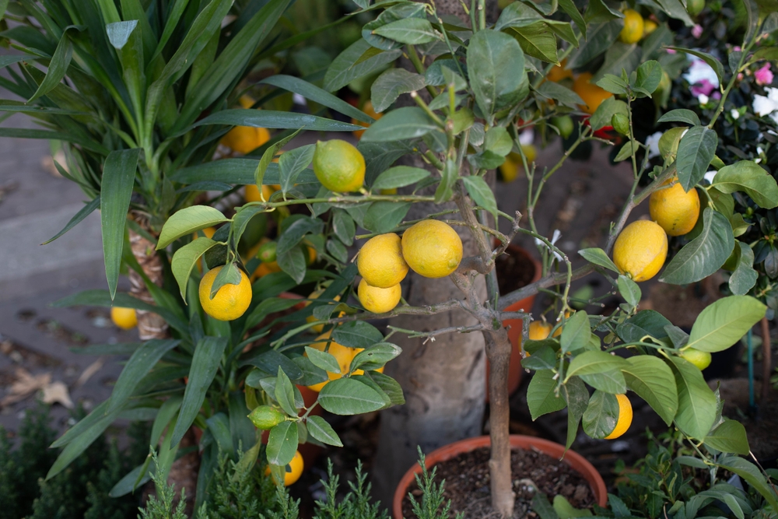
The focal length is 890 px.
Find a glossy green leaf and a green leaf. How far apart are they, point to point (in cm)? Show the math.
Glossy green leaf: at (702, 251), depth: about 95.1 cm
Green leaf: at (116, 208), depth: about 102.2 cm
Gap across the image: about 65.0 cm
Depth gap = 102.2 - 95.1 = 7.1 cm
Distance = sqrt(gap across the image^2 + depth gap^2) = sqrt(65.0^2 + 7.1^2) = 65.4 cm
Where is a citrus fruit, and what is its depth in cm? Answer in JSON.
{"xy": [640, 250], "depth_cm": 96.6}
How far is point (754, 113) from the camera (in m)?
1.26
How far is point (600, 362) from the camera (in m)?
0.85
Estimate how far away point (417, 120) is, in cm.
81.2
